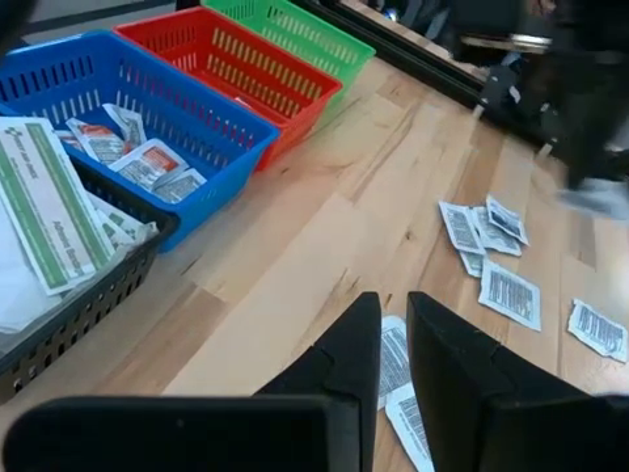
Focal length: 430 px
Tell me the distance from the viewpoint to pixel (x=501, y=199).
A) 44.1cm
B) 92.6cm
C) 407.0cm
D) 194.1cm

A

Check if pixel (x=207, y=194) is closer to camera than pixel (x=9, y=226).
A) Yes
B) No

B

depth of pixel (x=212, y=367)
A) 45.4cm
B) 173.3cm
C) 88.7cm
D) 23.3cm

D

How far off is pixel (x=429, y=321) from whoever took this picture?
A) 5.2cm
B) 3.3cm
C) 2.0cm
D) 8.4cm

D

Estimate the distance from the camera to pixel (x=304, y=264).
A) 65.0cm
B) 30.2cm

B

